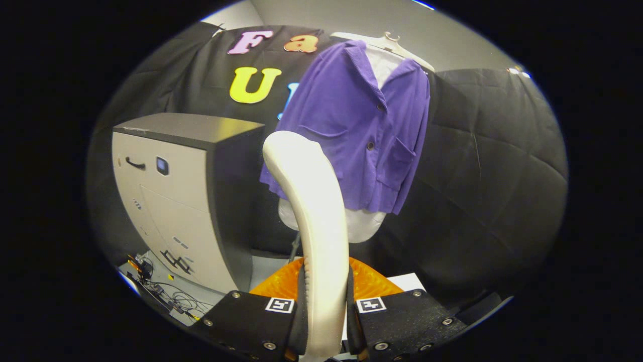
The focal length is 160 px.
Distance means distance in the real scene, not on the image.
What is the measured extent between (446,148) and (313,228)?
871mm

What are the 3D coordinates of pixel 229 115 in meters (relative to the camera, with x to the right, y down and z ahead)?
(-0.522, -0.447, 0.696)

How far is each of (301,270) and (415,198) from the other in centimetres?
90.6

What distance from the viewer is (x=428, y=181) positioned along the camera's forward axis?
2.509 feet

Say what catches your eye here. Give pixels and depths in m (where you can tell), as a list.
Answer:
- grey cabinet (176,196)
- purple shirt (362,130)
- white hanger (389,42)
- pale torso form (359,224)
- garment steamer (314,225): 0.108 m

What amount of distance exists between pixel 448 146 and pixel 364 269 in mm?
857

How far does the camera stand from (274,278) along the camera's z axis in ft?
0.306

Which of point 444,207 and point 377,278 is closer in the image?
point 377,278

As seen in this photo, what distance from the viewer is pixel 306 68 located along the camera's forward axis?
0.648 meters

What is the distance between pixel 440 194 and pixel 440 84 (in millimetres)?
783

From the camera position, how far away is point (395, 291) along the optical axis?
0.247ft

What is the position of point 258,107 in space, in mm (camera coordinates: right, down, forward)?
(-348, -478, 710)

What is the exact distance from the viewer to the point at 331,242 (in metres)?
0.107

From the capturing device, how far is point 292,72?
650 millimetres

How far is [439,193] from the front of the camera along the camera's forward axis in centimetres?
68.1

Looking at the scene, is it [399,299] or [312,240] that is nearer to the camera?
[399,299]

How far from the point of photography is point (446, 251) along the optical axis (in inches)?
21.64

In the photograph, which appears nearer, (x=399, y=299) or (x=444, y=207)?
(x=399, y=299)
